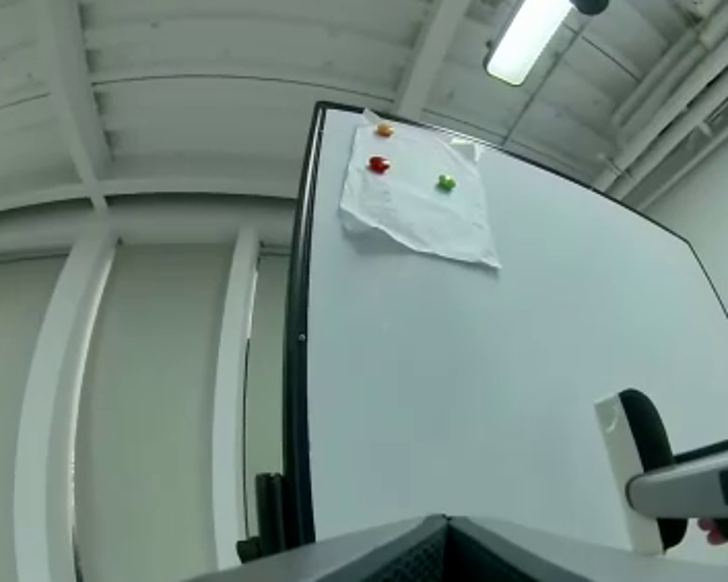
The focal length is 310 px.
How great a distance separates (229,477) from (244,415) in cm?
33.1

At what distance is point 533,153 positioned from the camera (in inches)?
72.54

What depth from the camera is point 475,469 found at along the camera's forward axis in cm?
23.4

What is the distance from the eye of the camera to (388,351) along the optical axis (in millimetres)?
291

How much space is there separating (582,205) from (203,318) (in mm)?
1680

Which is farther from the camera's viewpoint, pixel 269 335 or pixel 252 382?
pixel 269 335

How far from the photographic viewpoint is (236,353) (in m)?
1.448

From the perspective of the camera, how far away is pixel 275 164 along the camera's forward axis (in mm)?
1914

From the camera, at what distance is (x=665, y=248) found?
2.057 feet

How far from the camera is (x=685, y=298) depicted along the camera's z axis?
0.520 metres

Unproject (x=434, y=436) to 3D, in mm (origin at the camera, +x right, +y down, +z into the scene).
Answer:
(58, 127, 249)

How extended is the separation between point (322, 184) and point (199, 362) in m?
1.370

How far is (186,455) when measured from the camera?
3.937ft

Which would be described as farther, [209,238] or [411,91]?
[209,238]

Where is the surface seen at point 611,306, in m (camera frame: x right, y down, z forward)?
(0.395, 0.005, 0.407)

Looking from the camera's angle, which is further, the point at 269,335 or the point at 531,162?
the point at 269,335

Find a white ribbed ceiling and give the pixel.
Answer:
(203,36)

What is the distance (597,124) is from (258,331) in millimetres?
2360

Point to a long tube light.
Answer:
(535, 23)
